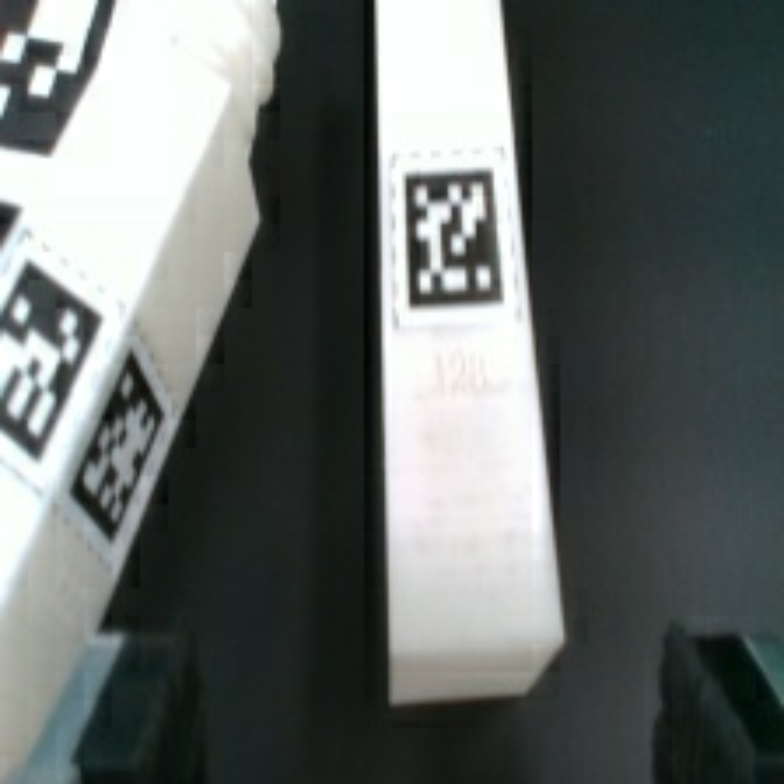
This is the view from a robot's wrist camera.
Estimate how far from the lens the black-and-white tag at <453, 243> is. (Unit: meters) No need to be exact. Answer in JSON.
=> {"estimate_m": 0.12}
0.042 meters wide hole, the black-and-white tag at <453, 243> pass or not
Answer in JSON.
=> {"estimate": true}
